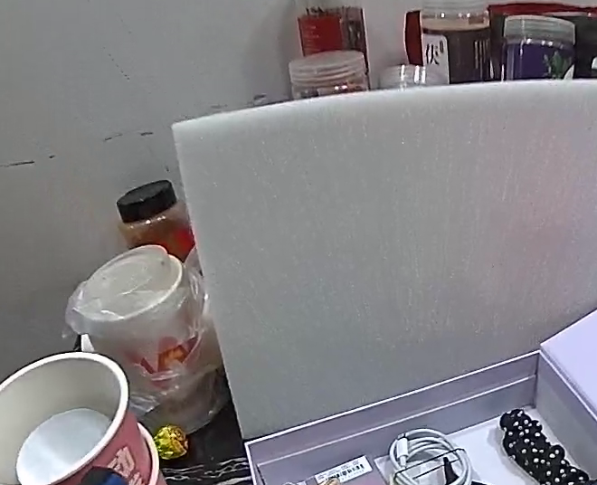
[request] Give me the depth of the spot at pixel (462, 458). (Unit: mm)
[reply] Roughly 326 mm from the viewpoint.
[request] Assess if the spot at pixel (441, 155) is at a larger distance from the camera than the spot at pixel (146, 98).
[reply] No
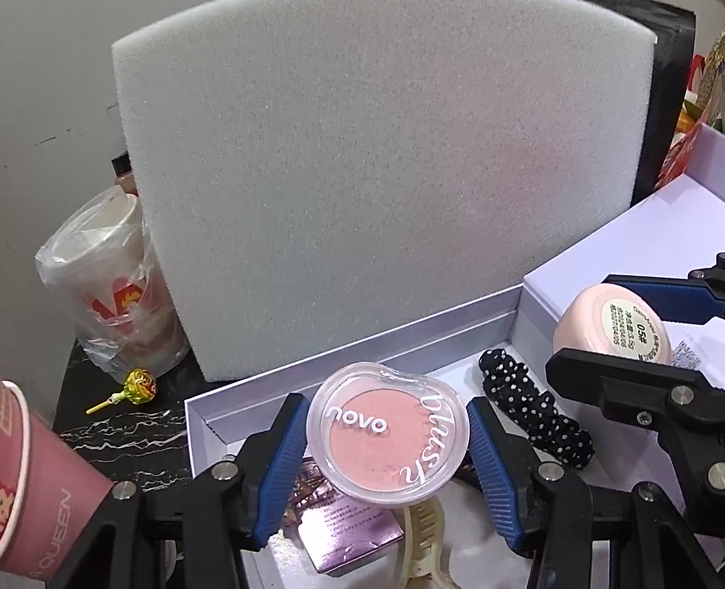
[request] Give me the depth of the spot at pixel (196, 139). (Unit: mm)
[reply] Roughly 160 mm from the viewpoint.
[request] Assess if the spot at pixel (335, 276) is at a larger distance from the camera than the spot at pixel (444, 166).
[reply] Yes
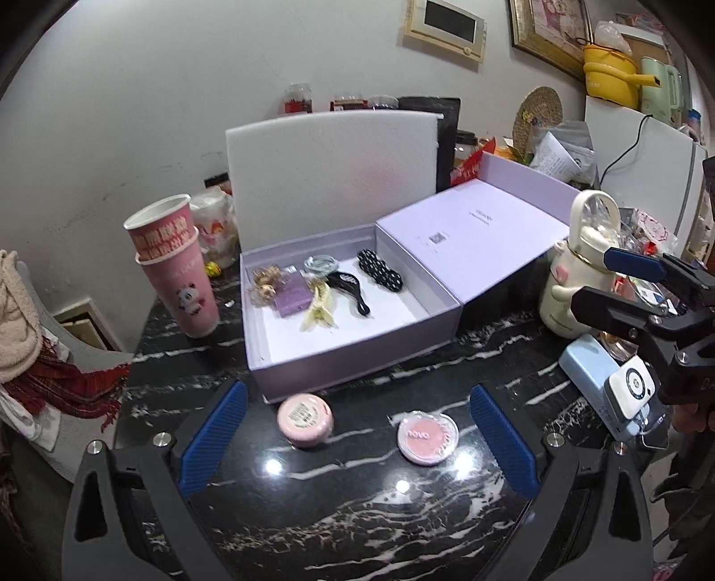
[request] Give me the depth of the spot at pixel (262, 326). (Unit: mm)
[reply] Roughly 339 mm from the viewpoint.
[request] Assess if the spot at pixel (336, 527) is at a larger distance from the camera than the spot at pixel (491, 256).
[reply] No
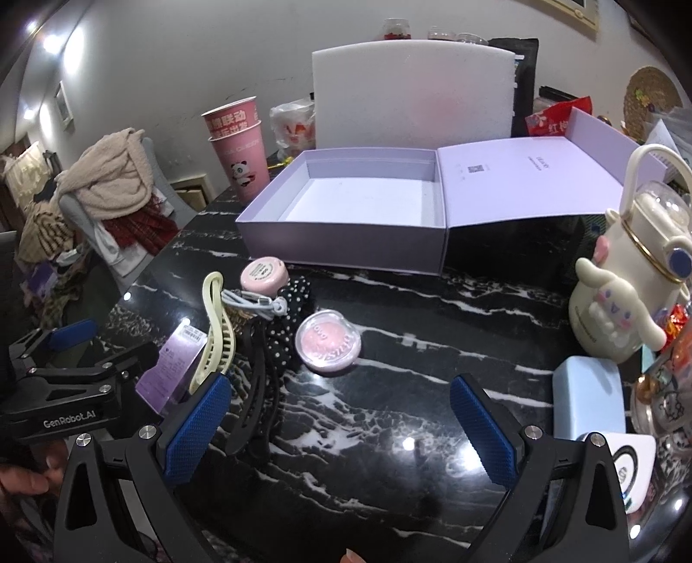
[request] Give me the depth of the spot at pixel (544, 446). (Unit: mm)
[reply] Roughly 53 mm from the viewpoint.
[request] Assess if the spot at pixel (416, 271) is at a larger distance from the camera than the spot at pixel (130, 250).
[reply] No
